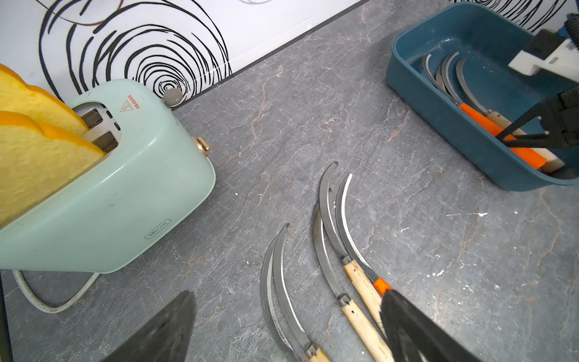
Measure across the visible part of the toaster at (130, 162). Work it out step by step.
Actual size ≈ 22.5 cm
Endpoints: (73, 271), (163, 102)
Size in the image = √((163 - 73)² + (271 - 102)²) = 191 px
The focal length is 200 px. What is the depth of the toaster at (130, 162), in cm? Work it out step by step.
Depth = focal length × actual size / size in the image = 200 × 22.5 / 191 = 23.6 cm
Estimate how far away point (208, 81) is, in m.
0.477
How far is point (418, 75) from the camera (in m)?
0.356
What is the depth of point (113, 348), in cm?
28.5
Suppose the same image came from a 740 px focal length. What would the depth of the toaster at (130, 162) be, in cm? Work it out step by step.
Depth = focal length × actual size / size in the image = 740 × 22.5 / 191 = 87.2 cm
